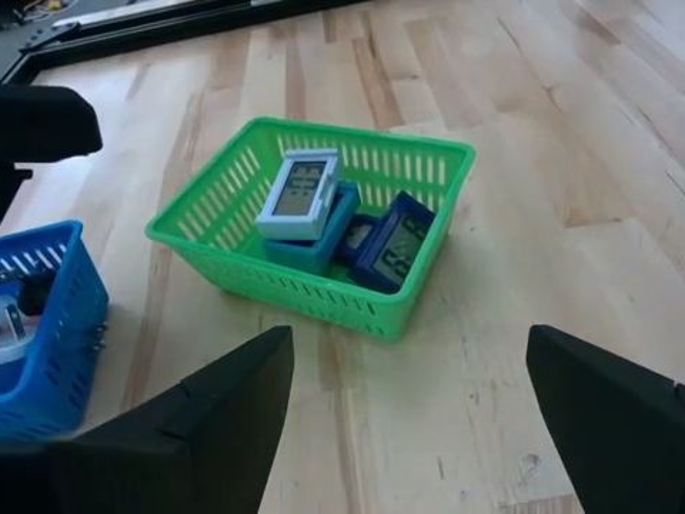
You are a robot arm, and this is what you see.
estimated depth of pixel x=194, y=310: 28.2 centimeters
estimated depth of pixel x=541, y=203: 28.3 centimeters
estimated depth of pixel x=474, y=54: 42.1 centimeters
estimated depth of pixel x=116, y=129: 45.6 centimeters
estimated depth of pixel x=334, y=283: 20.1 centimeters
